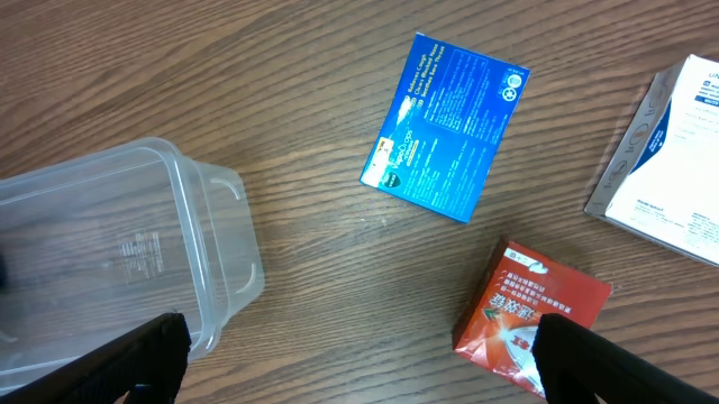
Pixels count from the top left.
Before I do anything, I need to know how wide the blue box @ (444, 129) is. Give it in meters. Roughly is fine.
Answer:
It measures about 0.08 meters.
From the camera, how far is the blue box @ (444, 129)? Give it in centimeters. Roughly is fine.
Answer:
The depth is 25 centimeters.
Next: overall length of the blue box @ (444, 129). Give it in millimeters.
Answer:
Around 111 millimeters, longest side.
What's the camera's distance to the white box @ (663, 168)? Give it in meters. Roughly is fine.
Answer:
Looks like 0.22 meters.
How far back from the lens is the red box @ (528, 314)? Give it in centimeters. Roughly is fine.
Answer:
I'd say 24 centimeters.
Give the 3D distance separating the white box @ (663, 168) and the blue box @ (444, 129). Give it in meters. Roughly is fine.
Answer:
They're about 0.13 meters apart.
